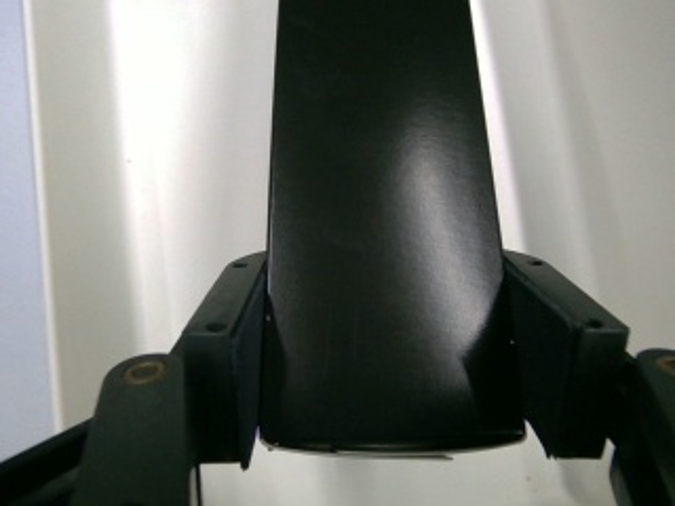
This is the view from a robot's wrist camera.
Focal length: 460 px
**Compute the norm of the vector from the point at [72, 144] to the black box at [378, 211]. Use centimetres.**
approximately 12.1 cm

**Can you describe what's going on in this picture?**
A gripper with two dark jaws is holding a smooth, black, box-like object between them. Behind it is a plain whitish surface with soft bands of light and shadow, and a pale bluish strip runs along the left edge.

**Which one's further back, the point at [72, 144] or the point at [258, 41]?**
the point at [258, 41]

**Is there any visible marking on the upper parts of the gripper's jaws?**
Yes, there are small dark round spots that look like holes or screw recesses.

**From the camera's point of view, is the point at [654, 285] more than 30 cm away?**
no

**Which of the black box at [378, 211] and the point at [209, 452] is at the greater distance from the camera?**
the black box at [378, 211]

